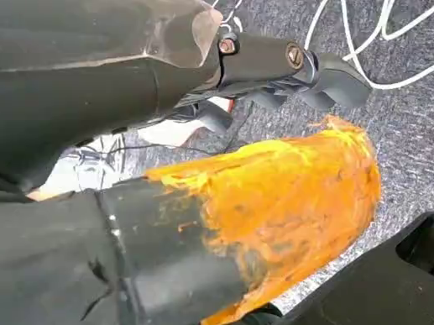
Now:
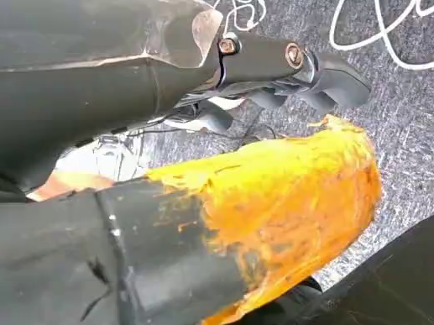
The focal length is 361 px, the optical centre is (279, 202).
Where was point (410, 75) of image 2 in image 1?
[379, 94]
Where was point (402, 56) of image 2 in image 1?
[371, 76]
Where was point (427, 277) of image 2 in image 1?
[362, 305]
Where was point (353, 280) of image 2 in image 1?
[300, 311]
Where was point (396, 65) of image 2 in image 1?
[366, 84]
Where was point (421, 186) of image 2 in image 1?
[392, 200]
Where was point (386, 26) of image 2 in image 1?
[356, 48]
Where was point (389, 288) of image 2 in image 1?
[329, 316]
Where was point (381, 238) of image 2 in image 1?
[356, 250]
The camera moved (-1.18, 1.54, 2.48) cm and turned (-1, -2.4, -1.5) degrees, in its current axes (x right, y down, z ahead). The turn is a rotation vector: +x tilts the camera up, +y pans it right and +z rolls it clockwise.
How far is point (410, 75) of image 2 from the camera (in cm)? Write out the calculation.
Same point in image 1: (379, 94)
Lens distortion: small
With the camera's turn undone = (379, 94) rotated by (1, 2.4, 1.5) degrees = (399, 89)
Parallax in y = 89 - 75 = 14 px
Pixels from centre = 89 - 202 = -113 px
Depth = (focal length * move down - pixels from centre * move ahead) / parallax = (361 * 1.54 - (-113) * 2.48) / 14 = (555.94 - (-280.24)) / 14 = 836.18 / 14 = 59.7 cm
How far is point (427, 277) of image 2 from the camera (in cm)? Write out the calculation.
Same point in image 1: (362, 305)
Lens distortion: small
With the camera's turn undone = (362, 305) rotated by (1, 2.4, 1.5) degrees = (375, 302)
Parallax in x = 375 - 427 = -52 px
Pixels from centre = 375 - 279 = 96 px
Depth = (focal length * move right - pixels from centre * move ahead) / parallax = (361 * (-1.18) - 96 * 2.48) / (-52) = (-425.98 - 238.08) / (-52) = -664.06 / (-52) = 12.8 cm
